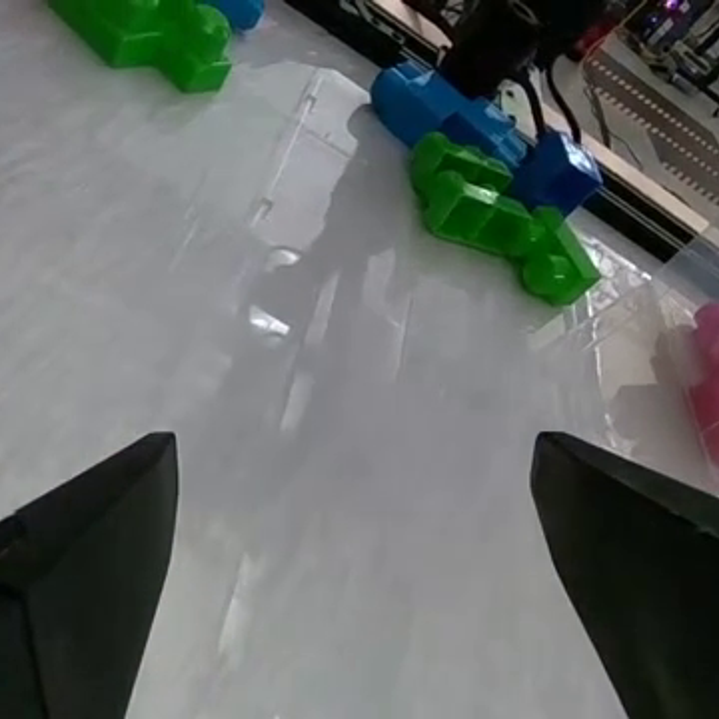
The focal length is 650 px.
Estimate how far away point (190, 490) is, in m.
0.233
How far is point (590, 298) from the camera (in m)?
0.477
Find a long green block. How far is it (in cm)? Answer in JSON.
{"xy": [164, 36], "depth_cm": 37.4}
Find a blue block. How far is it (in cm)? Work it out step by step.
Location: (560, 176)
Edge pixels: (529, 157), (584, 200)
Size in pixels = √((584 - 529)² + (200 - 157)²) = 70 px
Real size ≈ 4.9 cm
Distance from the camera = focal length · real size / size in pixels = 650 · 4.9 / 70 = 45.5 cm
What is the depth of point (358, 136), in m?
0.456
